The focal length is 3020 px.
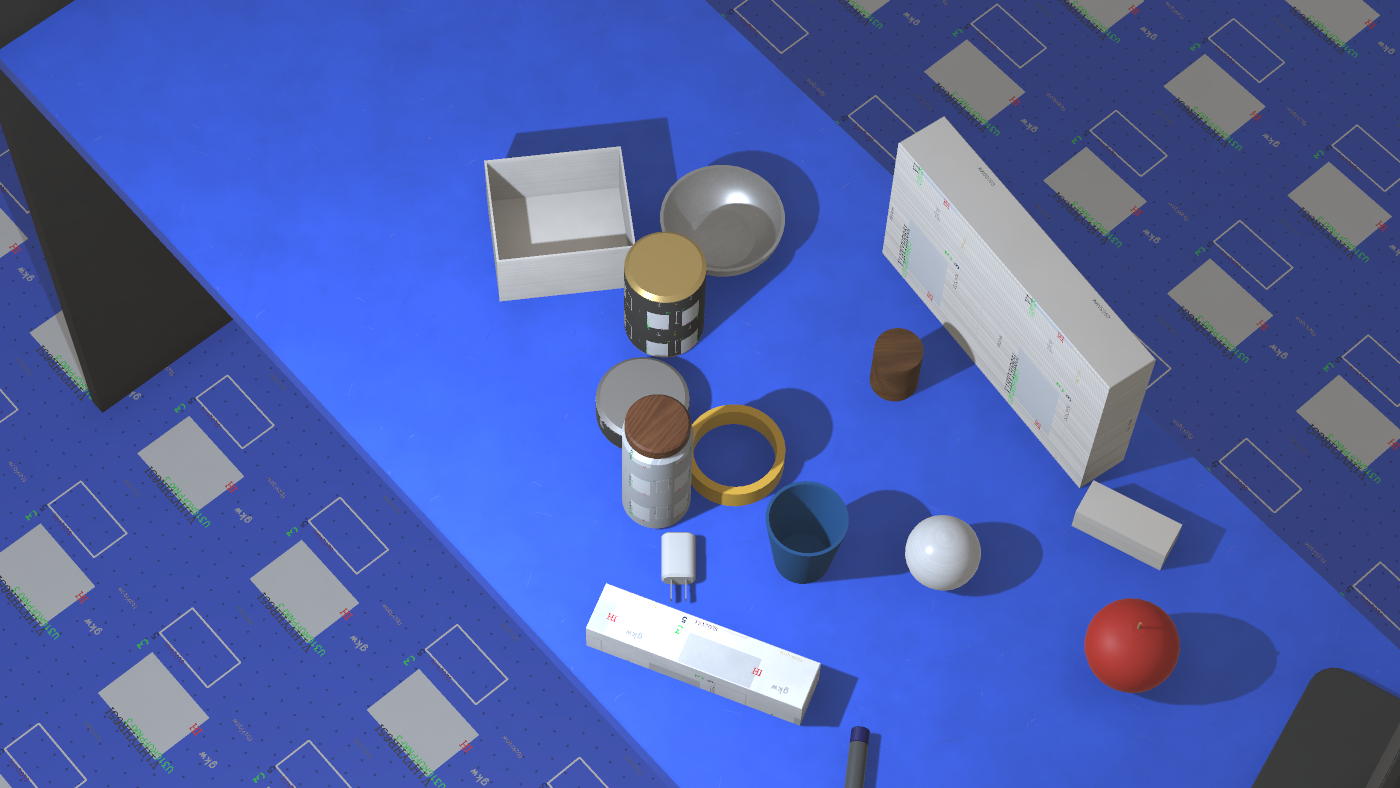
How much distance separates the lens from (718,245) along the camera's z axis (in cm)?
284.1

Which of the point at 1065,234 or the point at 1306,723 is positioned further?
the point at 1065,234

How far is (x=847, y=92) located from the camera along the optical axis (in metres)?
3.817

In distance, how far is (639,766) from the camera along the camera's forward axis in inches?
133.22

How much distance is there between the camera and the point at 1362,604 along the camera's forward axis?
11.476 ft

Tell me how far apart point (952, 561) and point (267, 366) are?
124.2cm

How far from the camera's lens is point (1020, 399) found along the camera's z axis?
8.997 ft

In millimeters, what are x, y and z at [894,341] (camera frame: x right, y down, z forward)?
(176, -48, 2734)

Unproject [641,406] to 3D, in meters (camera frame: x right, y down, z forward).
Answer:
(-0.050, 0.011, 2.591)

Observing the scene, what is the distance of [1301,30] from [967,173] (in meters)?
1.356

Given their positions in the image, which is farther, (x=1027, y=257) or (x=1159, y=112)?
(x=1159, y=112)

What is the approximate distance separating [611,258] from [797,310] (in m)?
0.184

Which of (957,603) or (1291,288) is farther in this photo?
(1291,288)

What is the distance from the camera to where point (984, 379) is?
278.4 centimetres

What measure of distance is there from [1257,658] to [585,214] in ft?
2.456

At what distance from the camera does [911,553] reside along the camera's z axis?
2.646m

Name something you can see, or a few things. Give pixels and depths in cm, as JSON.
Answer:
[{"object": "bin", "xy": [559, 222], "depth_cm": 285.0}, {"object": "bowl", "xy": [726, 217], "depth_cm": 285.5}]

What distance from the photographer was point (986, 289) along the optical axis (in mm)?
2678
